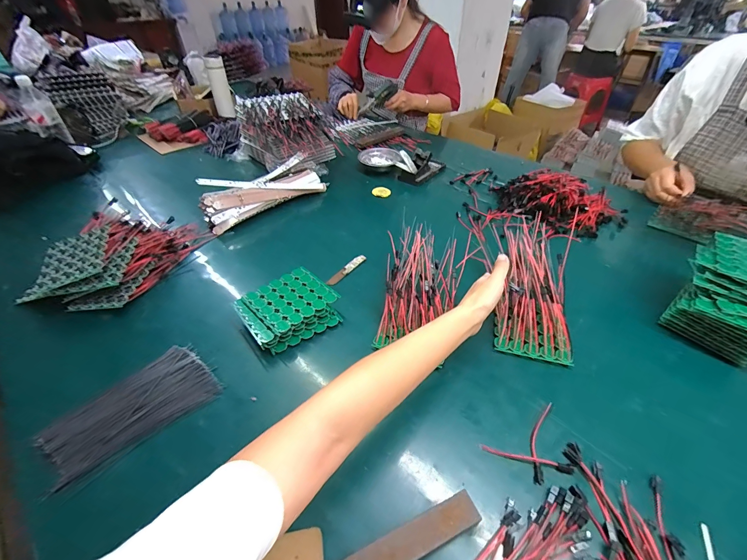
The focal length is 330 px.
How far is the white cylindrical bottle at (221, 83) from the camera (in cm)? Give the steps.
Edge pixels: (211, 55), (228, 118)
Real span across the view: about 24.3 cm
Apparent span = sqrt((228 - 211)^2 + (118 - 55)^2) = 65 px
Depth = focal length * real span / apparent span = 330 * 24.3 / 65 = 123.4 cm
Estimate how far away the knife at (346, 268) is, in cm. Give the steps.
Edge pixels: (328, 285), (364, 255)
Real span across the view: about 9.1 cm
Apparent span = sqrt((364 - 328)^2 + (285 - 255)^2) = 47 px
Depth = focal length * real span / apparent span = 330 * 9.1 / 47 = 63.9 cm
